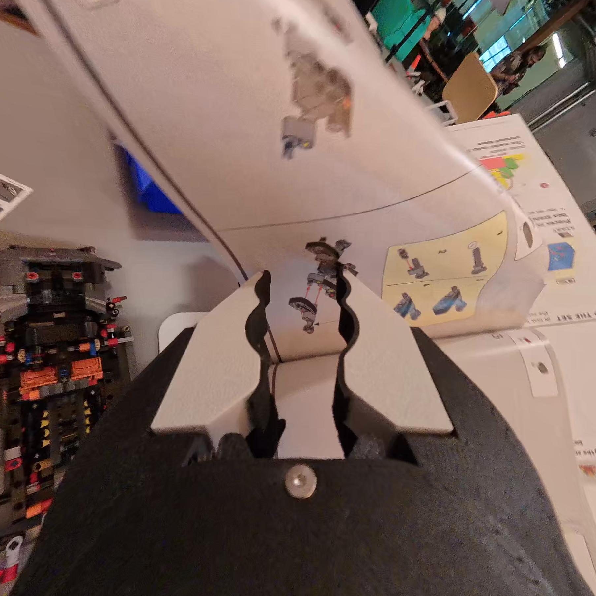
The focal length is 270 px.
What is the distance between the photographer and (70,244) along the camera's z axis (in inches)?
12.68

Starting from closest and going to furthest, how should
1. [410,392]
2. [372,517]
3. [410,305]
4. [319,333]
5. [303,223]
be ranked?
[372,517] → [410,392] → [303,223] → [410,305] → [319,333]

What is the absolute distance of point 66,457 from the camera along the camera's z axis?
0.785 feet

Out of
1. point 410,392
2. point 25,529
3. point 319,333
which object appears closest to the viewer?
point 410,392

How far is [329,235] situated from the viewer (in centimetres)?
13.4

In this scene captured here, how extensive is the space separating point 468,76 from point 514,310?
1909 millimetres

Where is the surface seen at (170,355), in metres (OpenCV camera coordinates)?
(-0.039, 0.017, 0.081)

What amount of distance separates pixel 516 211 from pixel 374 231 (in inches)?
3.23

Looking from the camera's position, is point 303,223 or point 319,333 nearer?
point 303,223

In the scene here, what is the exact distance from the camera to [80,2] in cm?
7.2

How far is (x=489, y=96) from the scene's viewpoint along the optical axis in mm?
1344

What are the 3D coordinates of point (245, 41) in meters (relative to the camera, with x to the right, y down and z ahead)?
(-0.016, -0.079, 0.082)

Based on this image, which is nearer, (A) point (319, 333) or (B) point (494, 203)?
(B) point (494, 203)

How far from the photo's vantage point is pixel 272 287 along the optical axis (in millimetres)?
163

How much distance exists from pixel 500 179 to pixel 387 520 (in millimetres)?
318

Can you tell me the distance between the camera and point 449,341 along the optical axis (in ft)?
0.616

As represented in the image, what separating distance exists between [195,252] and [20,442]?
10.91 inches

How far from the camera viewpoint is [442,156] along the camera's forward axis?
115mm

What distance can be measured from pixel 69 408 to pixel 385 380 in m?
0.305

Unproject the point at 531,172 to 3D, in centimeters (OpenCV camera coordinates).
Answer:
(22.7, -12.1, 25.2)

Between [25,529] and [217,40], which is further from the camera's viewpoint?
[25,529]

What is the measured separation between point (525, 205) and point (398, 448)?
0.283m

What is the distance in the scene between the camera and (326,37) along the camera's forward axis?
0.086m
